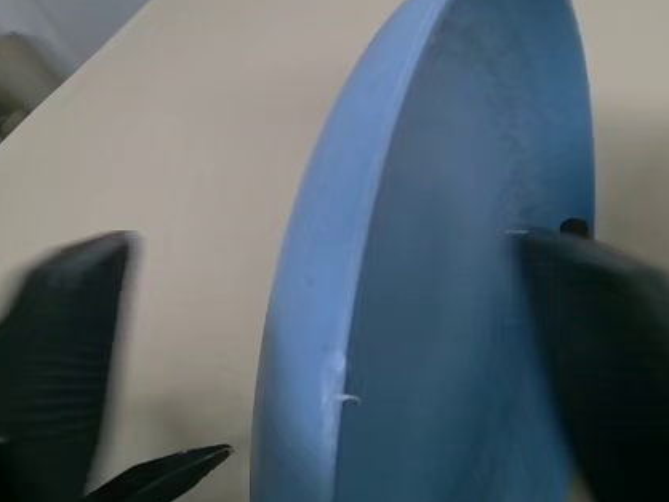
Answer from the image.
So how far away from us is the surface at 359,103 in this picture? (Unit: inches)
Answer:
The camera is 3.3 inches from the surface at 359,103.
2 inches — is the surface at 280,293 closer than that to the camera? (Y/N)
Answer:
N
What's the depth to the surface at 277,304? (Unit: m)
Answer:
I'd estimate 0.079 metres.
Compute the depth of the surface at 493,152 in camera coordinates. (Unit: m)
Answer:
It's about 0.154 metres away.
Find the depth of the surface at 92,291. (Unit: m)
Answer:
I'd estimate 0.080 metres.
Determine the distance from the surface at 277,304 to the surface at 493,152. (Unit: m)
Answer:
It's about 0.093 metres.
